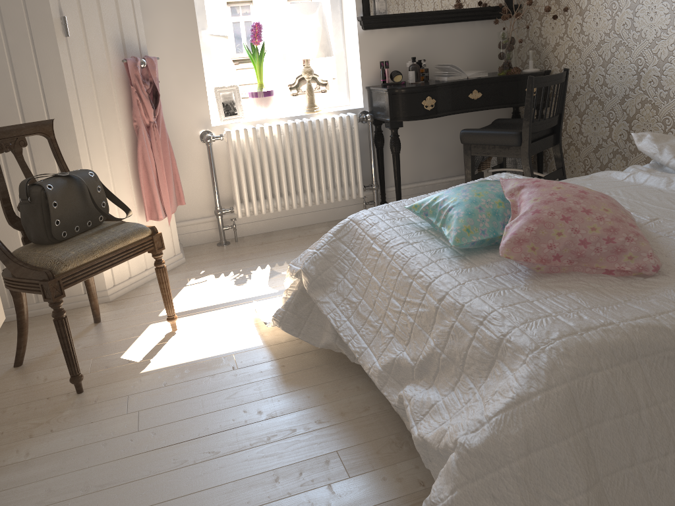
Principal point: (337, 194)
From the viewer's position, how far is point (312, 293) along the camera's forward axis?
1.96m

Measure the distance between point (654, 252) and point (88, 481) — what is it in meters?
1.59

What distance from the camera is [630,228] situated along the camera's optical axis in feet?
4.47

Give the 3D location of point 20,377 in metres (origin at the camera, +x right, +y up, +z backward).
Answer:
(-1.17, -0.68, -2.14)

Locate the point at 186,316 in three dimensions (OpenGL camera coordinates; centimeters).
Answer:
(-66, -53, -253)

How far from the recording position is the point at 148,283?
295cm

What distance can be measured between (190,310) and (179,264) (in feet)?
2.10

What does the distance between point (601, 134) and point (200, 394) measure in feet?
8.49

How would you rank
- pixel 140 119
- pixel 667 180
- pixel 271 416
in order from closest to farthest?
pixel 271 416 < pixel 667 180 < pixel 140 119

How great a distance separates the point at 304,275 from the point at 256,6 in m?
2.18

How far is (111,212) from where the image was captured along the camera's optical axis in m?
2.78

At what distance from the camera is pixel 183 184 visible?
342cm

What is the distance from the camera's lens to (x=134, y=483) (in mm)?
1541

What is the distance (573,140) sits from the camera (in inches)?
139

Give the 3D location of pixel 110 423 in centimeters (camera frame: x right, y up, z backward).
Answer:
(-71, -72, -181)

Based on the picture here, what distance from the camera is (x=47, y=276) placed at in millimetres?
1899

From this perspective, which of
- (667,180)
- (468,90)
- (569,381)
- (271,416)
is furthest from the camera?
(468,90)

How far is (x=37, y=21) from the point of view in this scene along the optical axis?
2.45 metres

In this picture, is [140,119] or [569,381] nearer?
[569,381]

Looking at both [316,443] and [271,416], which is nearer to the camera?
[316,443]

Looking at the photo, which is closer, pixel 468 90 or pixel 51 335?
pixel 51 335

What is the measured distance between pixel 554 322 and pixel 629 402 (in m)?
0.19

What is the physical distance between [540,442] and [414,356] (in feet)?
1.56
